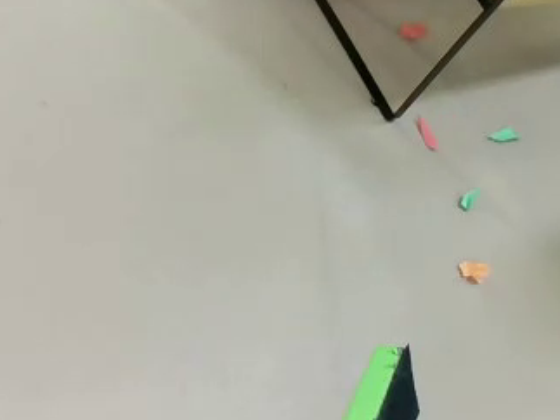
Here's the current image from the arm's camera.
Q1. Work out how far the point at (x=333, y=110) is from the camera's viewpoint. (in centimeters) Return JSON.
A1. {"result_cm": 60.2}

Q2. How far is the table at pixel (x=108, y=193) from me, looking through this camera? (in centimeters) Return JSON.
A2. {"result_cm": 43.9}

Q3. Compute the depth of the point at (x=276, y=75) in camera coordinates. (in centimeters) Return JSON.
A3. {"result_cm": 58.6}

Q4. Could you check which is nearer to the camera, the point at (x=526, y=297) or the point at (x=266, y=235)? Return JSON.
A4. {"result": "point at (x=266, y=235)"}

Q5. Say how far the table at pixel (x=108, y=193) is from the point at (x=227, y=39). (in centimeters) Return JSON.
A5. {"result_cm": 21.5}

Q6. how much behind the point at (x=214, y=365) is the point at (x=559, y=295)
(in centimeters) Return JSON.
A6. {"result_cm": 20.1}

Q7. Depth reading at the point at (x=227, y=39)? (in centimeters) Return JSON.
A7. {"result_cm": 57.6}

Q8. Please compute the straight-line distance between the point at (x=214, y=365) and the point at (x=266, y=235). (in centimeters) Return JSON.
A8. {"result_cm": 11.8}

